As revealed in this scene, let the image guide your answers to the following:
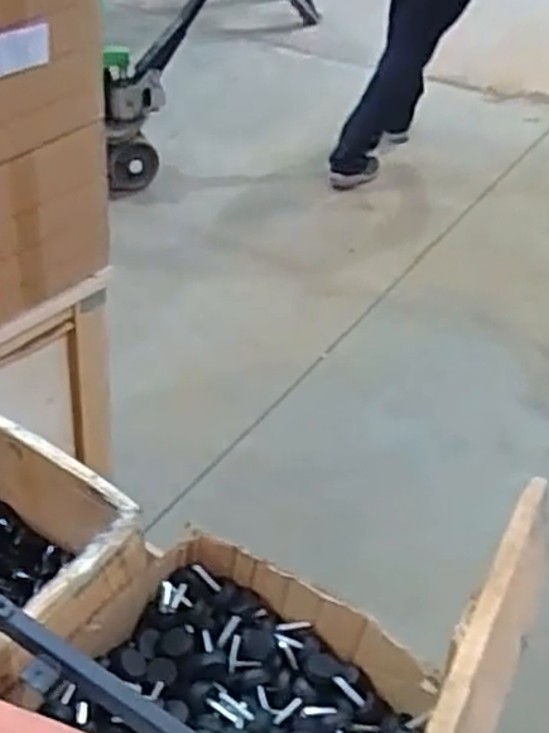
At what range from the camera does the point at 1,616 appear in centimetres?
64.6

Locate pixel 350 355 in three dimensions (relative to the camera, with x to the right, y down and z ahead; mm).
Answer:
(198, -19, 2473)

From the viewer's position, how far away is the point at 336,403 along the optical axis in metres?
2.373

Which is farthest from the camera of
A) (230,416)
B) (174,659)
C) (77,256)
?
(230,416)

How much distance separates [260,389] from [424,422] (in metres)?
0.444

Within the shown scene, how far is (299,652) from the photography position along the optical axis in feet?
2.688

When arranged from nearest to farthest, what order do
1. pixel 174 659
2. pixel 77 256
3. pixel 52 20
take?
pixel 174 659, pixel 52 20, pixel 77 256

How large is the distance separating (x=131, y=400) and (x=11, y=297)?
2.965 ft

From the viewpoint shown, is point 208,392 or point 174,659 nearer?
point 174,659

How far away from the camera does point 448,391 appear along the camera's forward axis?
2420 mm

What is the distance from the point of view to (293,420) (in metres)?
2.322

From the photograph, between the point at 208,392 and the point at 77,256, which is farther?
the point at 208,392

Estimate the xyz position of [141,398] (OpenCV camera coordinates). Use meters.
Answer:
(-0.350, 0.088, 2.208)

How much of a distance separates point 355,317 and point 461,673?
197.2 cm

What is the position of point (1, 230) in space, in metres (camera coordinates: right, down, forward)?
(-0.409, -0.200, 1.262)

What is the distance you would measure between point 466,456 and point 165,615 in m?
1.616

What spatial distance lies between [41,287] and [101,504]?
607mm

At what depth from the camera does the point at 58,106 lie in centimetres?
128.7

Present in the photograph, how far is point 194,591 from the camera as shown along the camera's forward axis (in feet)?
2.753

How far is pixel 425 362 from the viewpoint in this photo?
247.0 cm

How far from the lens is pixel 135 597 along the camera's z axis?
80.4 cm

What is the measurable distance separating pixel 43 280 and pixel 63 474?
58.3cm
